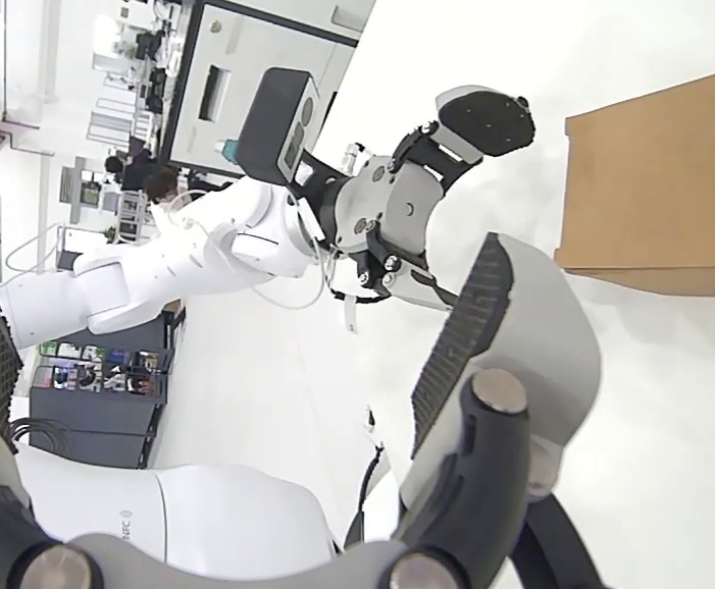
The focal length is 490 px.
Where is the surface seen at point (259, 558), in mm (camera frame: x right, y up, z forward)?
(-101, -263, 482)

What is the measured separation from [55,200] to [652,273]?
661.4 cm

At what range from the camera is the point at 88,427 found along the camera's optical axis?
536.6 centimetres

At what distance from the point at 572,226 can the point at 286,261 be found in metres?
0.241

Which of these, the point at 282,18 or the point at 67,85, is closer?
the point at 282,18

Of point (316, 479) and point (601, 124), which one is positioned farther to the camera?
point (316, 479)

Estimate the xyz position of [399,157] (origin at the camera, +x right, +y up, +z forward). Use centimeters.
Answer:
(2.3, 8.8, 32.7)

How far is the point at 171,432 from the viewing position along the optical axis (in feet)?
16.810

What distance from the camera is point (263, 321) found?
3.130 meters

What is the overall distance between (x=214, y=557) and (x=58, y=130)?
671.9 centimetres

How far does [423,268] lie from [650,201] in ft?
0.416

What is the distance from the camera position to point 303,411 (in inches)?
97.02

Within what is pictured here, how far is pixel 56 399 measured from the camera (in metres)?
5.113

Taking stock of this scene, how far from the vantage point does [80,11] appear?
499.2cm

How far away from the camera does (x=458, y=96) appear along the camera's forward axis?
290 mm

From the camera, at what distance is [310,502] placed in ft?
1.905

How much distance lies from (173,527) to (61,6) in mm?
6629

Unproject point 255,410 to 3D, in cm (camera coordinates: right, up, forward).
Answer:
(-68.1, -74.2, 304.2)

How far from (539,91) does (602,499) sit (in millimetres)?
295

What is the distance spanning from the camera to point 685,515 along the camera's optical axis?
288mm

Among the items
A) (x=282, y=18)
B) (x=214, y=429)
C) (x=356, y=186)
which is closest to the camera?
(x=356, y=186)

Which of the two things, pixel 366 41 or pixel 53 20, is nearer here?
pixel 366 41

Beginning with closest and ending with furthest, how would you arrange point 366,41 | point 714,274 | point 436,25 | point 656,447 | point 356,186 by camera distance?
point 714,274 → point 656,447 → point 356,186 → point 436,25 → point 366,41
